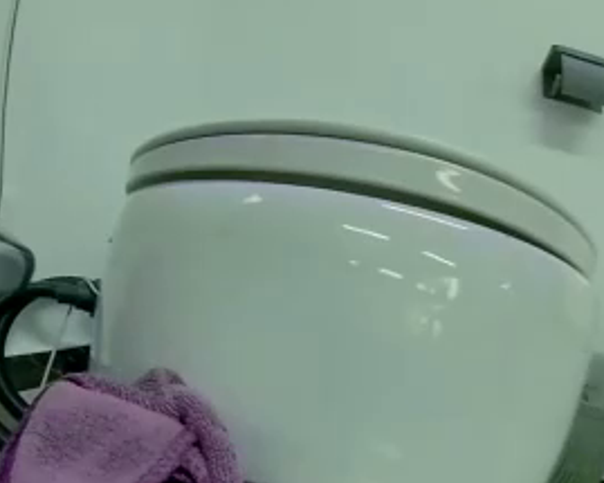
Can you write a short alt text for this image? A purple cloth beside a shiny white toilet in a bathroom.
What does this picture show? It shows the outside of a glossy white toilet up close, with a purple cloth in front of it at the lower left.
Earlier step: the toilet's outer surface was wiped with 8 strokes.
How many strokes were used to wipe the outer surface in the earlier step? 8 strokes
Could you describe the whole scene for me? A white toilet with its lid down fills most of the view, its smooth surface catching bright reflections. A purple cloth is bunched up at the lower left, near a dark curved hose or cable. On the pale wall behind, a dark holder with a roll is visible at the upper right.
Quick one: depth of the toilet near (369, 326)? About 4.7 inches.
